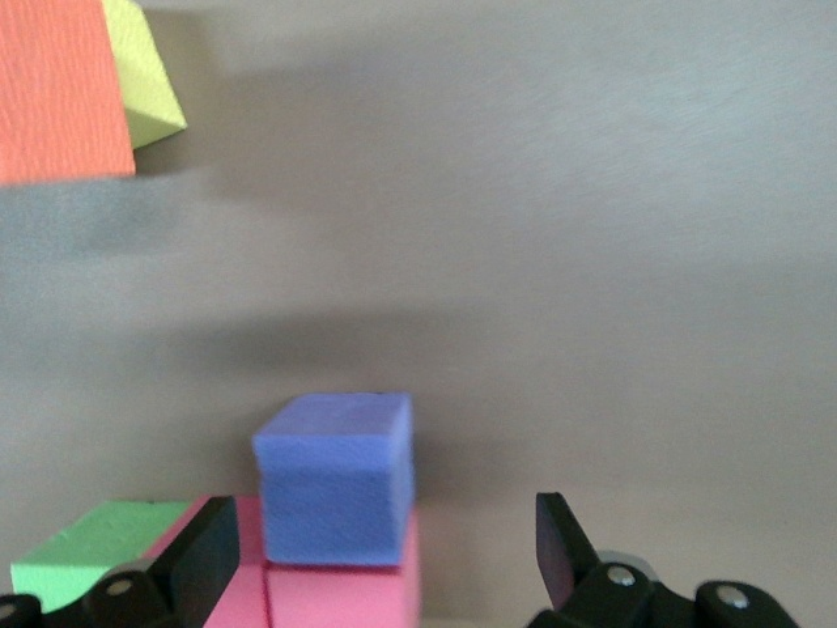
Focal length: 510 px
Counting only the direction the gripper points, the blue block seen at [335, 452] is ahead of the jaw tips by 4.2 cm.
